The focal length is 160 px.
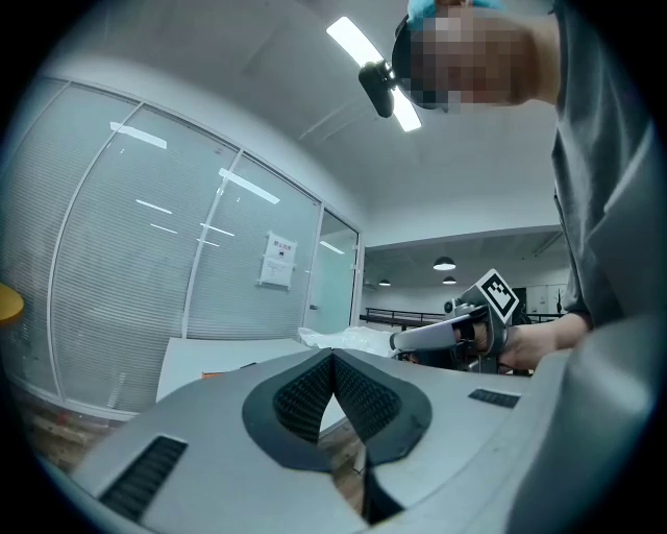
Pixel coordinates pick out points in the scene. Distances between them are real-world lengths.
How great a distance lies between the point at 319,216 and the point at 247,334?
1492mm

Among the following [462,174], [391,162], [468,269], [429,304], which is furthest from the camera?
[429,304]

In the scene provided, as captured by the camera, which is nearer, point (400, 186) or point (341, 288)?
point (341, 288)

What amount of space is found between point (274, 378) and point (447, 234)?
243.4 centimetres

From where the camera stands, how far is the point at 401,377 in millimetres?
63

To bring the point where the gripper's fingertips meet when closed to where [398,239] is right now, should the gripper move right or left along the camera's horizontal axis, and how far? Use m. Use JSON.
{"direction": "right", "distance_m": 0.971}

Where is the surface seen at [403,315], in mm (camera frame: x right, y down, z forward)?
(2921, 2085, 6211)

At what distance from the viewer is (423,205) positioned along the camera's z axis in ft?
7.213

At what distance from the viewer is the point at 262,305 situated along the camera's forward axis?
1297 mm

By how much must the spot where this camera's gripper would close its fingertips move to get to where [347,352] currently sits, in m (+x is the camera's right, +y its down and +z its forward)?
(0.001, 0.006, -0.009)

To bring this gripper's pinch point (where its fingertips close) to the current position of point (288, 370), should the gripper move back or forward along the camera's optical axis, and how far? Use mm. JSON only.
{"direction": "back", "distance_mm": 36}

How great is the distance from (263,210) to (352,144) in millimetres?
2125

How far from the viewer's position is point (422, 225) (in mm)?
2127

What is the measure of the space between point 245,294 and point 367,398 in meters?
1.368

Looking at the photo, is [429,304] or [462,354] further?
[429,304]

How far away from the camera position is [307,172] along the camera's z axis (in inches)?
69.72

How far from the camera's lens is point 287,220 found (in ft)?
5.062

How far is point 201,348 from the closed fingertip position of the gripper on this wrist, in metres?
1.140

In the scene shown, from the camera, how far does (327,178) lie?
80.60 inches

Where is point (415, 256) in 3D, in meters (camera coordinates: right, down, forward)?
(2.875, -0.373, 5.272)

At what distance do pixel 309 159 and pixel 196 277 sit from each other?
1.841m

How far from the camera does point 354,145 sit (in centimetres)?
234.8

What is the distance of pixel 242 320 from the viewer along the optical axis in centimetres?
115.1

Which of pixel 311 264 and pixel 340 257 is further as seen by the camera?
pixel 340 257

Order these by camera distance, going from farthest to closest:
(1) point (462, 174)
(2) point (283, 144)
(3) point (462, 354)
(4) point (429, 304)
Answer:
(4) point (429, 304) → (1) point (462, 174) → (2) point (283, 144) → (3) point (462, 354)

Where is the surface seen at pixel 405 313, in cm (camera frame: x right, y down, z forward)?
(291.4, 193.3, 600.8)

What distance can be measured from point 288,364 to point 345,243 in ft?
7.601
